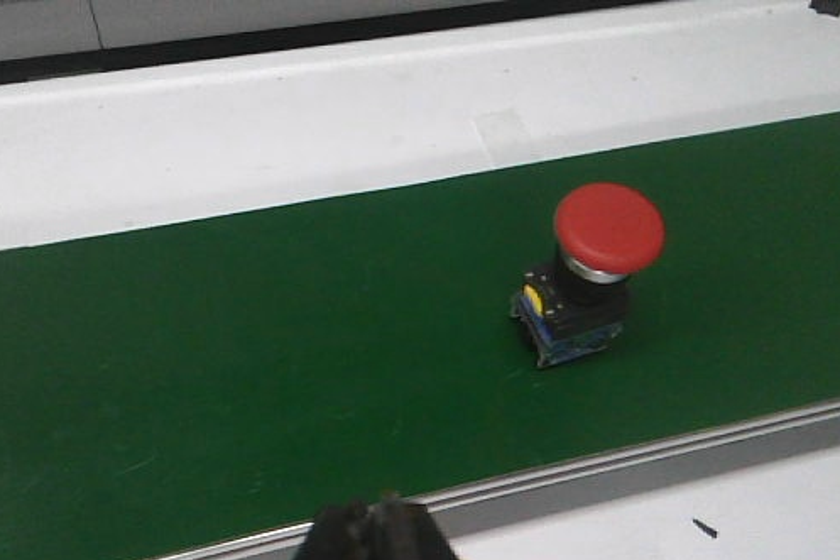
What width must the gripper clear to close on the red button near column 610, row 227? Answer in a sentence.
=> A gripper closing on the red button near column 610, row 227 needs an opening of about 3.6 cm.
